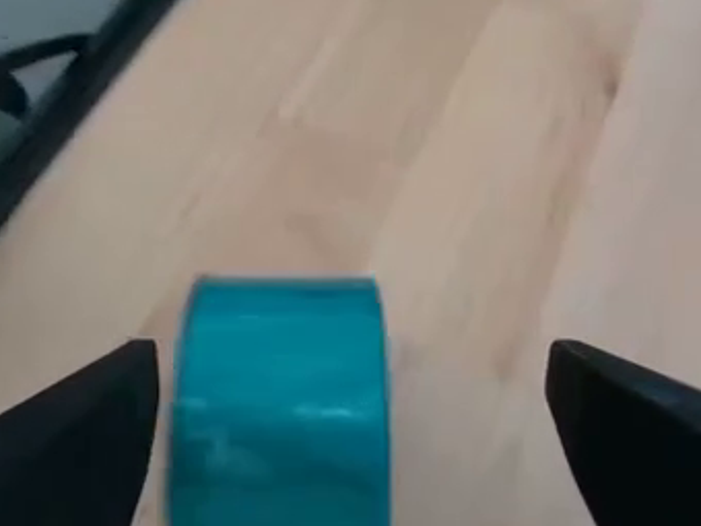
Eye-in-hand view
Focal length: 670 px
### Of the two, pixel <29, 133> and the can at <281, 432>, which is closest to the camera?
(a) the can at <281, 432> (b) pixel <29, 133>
(a)

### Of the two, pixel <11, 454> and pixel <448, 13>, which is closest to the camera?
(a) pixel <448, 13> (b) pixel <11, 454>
(b)

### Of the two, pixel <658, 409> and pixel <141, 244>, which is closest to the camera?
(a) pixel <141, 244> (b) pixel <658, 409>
(b)

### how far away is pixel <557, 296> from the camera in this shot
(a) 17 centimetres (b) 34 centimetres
(a)

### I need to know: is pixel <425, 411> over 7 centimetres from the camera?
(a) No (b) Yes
(b)

